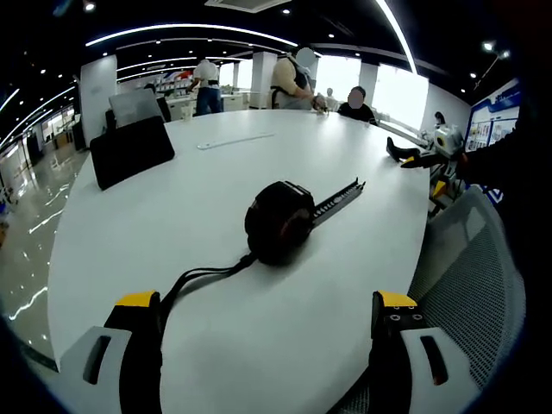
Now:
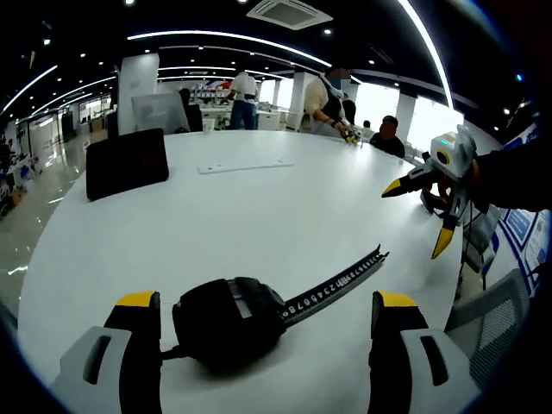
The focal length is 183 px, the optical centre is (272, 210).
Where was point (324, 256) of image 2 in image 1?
[319, 190]
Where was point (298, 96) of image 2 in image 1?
[259, 75]
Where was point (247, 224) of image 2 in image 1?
[257, 176]
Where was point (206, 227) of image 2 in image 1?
[226, 182]
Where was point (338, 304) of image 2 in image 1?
[338, 215]
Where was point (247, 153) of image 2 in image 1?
[231, 130]
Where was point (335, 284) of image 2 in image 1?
[333, 201]
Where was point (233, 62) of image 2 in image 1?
[190, 51]
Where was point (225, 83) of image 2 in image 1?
[183, 73]
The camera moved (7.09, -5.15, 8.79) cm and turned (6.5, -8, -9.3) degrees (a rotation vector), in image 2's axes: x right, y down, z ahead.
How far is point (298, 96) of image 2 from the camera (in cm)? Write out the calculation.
Same point in image 1: (259, 75)
Lens distortion: too large to triangulate
Depth ≈ 520.4 cm
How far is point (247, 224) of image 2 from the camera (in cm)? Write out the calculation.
Same point in image 1: (257, 176)
Lens distortion: small
With the camera's turn undone = (257, 176) rotated by (-6.5, 8, 9.3) degrees = (286, 197)
Shift in x = 286 - 247 = 39 px
Pixels from centre = 286 - 272 = 14 px
Depth = (focal length × move right - pixels from centre × move ahead) / shift = (183 × 7.09 - 14 × 8.79) / 39 = (1297.47 - 123.06) / 39 = 1174.41 / 39 = 30.1 cm
